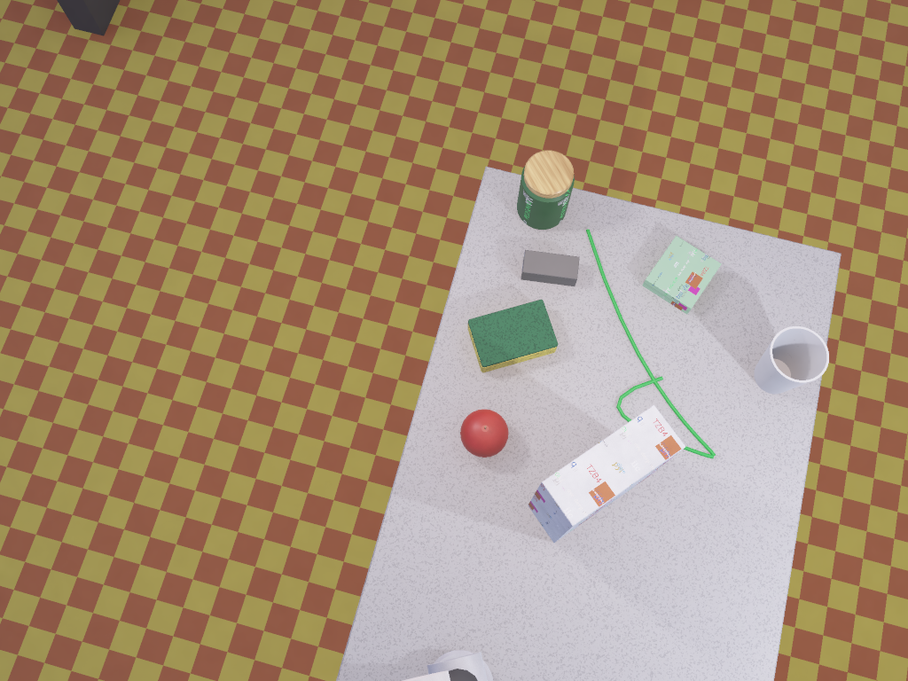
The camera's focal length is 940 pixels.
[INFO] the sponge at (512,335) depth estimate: 1.32m
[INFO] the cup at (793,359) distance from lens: 1.32m
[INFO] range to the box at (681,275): 1.36m
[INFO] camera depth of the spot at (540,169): 1.31m
